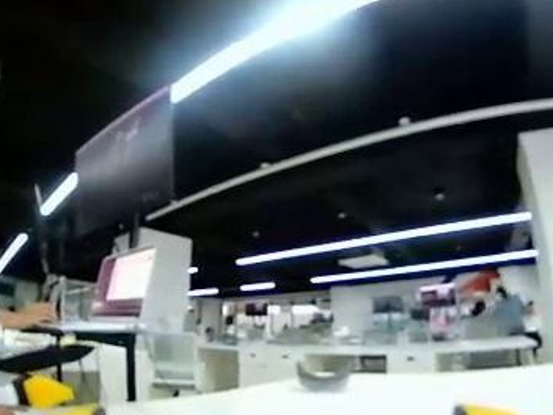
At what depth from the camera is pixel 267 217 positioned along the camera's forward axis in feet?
16.512

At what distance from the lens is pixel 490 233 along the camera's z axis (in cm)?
492.0

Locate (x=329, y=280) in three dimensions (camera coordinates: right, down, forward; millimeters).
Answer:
(874, 1196, 5317)

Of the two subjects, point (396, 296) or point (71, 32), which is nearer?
point (71, 32)

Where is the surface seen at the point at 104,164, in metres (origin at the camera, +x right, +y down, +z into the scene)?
(-0.581, -0.169, 1.016)

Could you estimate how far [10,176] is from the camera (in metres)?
3.241

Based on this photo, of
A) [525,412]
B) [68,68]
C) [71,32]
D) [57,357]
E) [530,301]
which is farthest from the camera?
[530,301]

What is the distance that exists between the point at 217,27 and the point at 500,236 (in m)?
5.444

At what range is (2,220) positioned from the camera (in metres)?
4.165

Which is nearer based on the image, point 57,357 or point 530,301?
point 57,357

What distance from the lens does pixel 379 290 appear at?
5.369m

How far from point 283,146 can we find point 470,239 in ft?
12.616

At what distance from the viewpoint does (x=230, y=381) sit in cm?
331.1

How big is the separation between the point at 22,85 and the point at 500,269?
283.67 inches

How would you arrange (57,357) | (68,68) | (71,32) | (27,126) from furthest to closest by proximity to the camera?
(27,126)
(68,68)
(71,32)
(57,357)

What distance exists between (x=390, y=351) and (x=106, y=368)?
83.58 inches

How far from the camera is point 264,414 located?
56.8 centimetres

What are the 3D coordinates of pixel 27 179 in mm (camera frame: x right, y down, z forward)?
(-3191, -525, 3383)

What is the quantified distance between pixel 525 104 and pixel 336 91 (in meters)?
1.705

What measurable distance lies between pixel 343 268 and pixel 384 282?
0.823m

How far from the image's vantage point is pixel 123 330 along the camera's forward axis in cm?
71.9

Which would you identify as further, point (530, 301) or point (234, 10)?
point (530, 301)

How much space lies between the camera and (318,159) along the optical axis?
3651 mm
